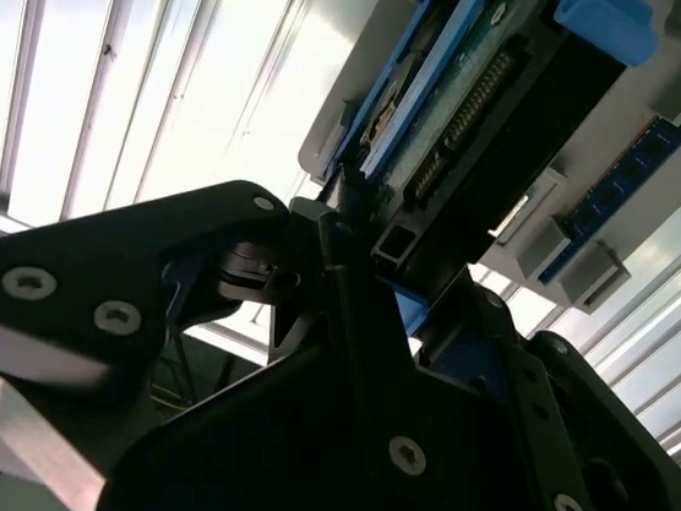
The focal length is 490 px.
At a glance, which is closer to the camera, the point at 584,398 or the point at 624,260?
the point at 584,398

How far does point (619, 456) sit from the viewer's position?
3.66 inches

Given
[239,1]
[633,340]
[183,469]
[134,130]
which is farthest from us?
[633,340]

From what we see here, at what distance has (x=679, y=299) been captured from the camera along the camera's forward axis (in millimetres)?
318

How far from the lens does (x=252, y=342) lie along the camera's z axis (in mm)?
367

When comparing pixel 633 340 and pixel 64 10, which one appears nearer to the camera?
pixel 64 10

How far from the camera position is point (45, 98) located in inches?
11.04

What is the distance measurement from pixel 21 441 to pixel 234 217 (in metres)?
0.051

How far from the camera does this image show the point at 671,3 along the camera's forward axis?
4.77 inches

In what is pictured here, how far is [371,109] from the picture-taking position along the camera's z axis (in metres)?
0.198

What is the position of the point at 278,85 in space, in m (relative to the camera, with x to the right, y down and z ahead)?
(-0.034, -0.093, 0.265)

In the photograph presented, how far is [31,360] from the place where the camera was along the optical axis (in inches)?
2.47

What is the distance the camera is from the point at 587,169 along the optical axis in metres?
0.267

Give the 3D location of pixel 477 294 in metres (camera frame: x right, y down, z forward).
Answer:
(0.035, 0.010, 0.122)

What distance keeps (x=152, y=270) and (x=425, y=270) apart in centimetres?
6.1

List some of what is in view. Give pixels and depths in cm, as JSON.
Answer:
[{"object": "disk", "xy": [459, 115], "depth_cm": 10.3}]

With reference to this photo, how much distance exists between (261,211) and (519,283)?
0.246 metres

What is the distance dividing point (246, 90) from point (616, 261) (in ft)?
0.774
